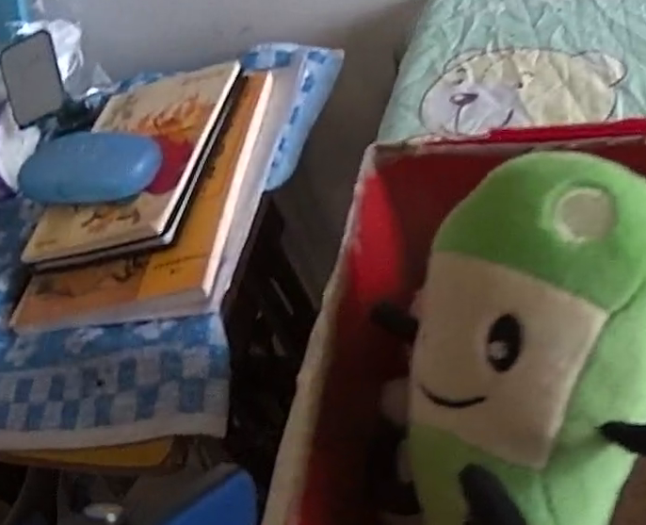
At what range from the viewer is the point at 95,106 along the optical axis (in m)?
0.689

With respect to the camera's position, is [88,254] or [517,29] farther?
[517,29]

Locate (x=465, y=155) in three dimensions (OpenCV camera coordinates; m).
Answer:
(0.057, -0.044, 0.278)

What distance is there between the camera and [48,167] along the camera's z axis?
539 millimetres

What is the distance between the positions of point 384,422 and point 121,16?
2.176 ft

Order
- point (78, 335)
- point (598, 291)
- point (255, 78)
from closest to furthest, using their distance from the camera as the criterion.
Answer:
point (598, 291), point (78, 335), point (255, 78)

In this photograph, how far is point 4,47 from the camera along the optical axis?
638mm

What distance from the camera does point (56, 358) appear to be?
0.478 meters

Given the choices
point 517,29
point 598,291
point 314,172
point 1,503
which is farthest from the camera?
point 1,503

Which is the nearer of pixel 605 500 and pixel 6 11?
pixel 605 500

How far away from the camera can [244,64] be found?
65.7cm

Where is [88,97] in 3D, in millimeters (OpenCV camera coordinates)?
(-262, -177, 721)

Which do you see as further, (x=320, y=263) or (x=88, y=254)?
(x=320, y=263)

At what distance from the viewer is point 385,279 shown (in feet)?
0.932

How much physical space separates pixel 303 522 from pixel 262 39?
0.638 metres

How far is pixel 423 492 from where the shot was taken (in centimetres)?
18.6

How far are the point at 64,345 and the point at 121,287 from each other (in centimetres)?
6.0

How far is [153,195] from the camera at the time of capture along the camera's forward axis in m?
0.506

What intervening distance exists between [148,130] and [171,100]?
40 mm

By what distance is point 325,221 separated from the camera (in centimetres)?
92.7

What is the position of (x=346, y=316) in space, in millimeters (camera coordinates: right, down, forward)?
(8, 18, 242)

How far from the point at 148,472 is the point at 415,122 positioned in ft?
1.003

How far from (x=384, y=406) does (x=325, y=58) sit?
453 millimetres
